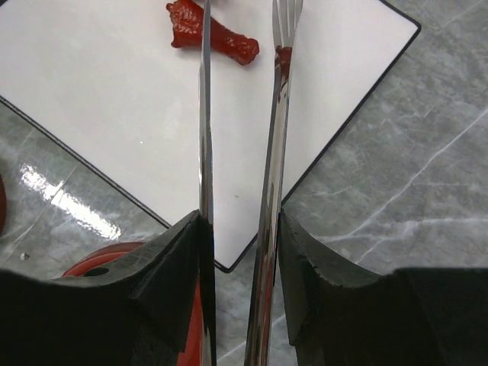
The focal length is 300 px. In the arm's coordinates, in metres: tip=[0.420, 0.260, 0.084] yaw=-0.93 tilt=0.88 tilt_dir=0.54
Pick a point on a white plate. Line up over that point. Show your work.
White plate: pixel (90, 68)
Where the gripper would land: (233, 208)
Offset right in the image ~ -0.093 m
Offset up in the image ~ 0.092 m
Image right, in the arm's axes = (cos(yaw), sin(yaw)) = (cos(-0.93), sin(-0.93)) = (0.598, -0.802)
Image up, in the arm's axes = (-sin(yaw), cos(yaw)) = (0.802, 0.598)
Move = offset right * image right + offset up * image up = -0.093 * (0.598, -0.802) + 0.092 * (0.802, 0.598) = (0.018, 0.130) m
Goal = tip + move = (0.420, 0.260) + (0.018, 0.130) = (0.438, 0.390) m
Distance to move = sqrt(0.018**2 + 0.130**2) = 0.131 m
Lined up before moving (within 0.02 m)? 0.131 >= 0.02, so no
